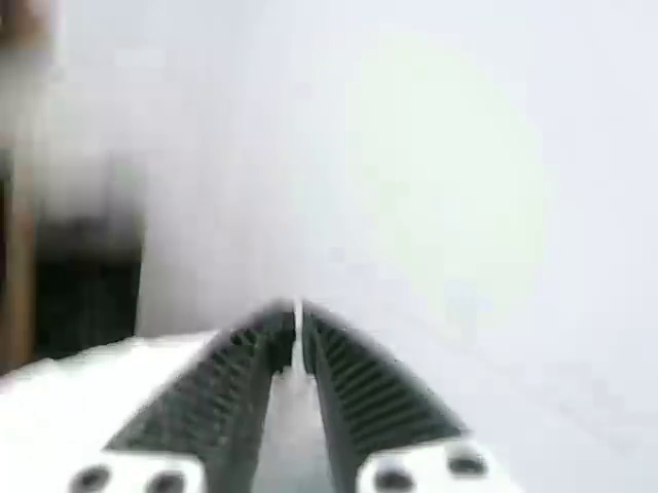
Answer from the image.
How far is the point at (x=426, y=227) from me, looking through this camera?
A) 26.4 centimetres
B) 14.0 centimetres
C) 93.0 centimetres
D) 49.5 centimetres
D
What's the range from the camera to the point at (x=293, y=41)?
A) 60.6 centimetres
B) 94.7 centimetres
A
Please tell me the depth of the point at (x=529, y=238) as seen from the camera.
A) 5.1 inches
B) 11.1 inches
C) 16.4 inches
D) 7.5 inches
C
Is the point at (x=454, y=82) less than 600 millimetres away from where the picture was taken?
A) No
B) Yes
B
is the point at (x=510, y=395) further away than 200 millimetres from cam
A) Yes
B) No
A
